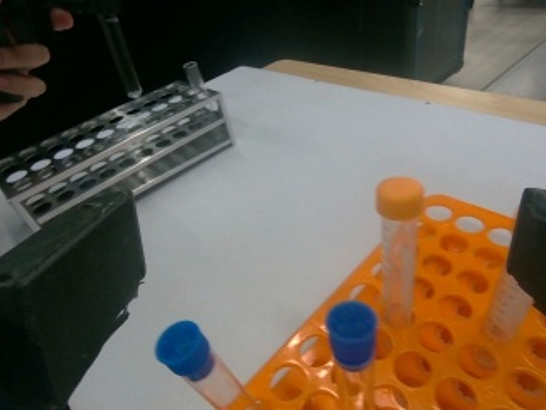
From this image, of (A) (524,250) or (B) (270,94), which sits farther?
(B) (270,94)

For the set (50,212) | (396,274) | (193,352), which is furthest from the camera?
(50,212)

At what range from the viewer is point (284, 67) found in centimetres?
74.6

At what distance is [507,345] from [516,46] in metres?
2.753

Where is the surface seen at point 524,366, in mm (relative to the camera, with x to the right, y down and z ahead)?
(120, 77, 167)

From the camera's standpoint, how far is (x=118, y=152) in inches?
16.96

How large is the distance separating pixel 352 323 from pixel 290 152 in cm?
35.1

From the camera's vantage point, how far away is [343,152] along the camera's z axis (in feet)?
1.408

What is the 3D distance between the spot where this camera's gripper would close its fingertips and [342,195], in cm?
26.6

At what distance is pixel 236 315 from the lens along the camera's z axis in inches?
11.25

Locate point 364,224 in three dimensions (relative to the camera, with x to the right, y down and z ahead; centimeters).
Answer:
(8.3, 1.8, 33.2)

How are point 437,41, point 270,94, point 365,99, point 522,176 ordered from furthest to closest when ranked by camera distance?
point 437,41, point 270,94, point 365,99, point 522,176

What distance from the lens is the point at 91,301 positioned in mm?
70

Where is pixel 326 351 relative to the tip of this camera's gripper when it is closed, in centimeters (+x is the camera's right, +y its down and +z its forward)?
(1.3, 7.2, 8.7)

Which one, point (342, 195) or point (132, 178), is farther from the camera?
point (132, 178)

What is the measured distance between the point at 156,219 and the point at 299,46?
1116 millimetres

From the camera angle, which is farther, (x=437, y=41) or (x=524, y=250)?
(x=437, y=41)

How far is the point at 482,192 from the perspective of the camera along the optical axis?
0.332m

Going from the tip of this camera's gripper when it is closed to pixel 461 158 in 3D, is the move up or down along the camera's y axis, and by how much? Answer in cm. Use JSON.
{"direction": "up", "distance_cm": 5.6}

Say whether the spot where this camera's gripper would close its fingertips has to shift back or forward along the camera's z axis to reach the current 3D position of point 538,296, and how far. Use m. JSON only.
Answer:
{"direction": "back", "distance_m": 0.034}

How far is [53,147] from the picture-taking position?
16.45 inches

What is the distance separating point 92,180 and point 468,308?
1.222 feet

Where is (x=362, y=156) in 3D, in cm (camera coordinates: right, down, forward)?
(10.2, -5.6, 41.8)

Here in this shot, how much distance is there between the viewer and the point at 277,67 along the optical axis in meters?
0.753

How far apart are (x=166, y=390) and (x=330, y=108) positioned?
409mm

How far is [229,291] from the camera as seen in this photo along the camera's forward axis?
30.6cm

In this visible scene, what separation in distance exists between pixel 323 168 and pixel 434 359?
0.265 metres
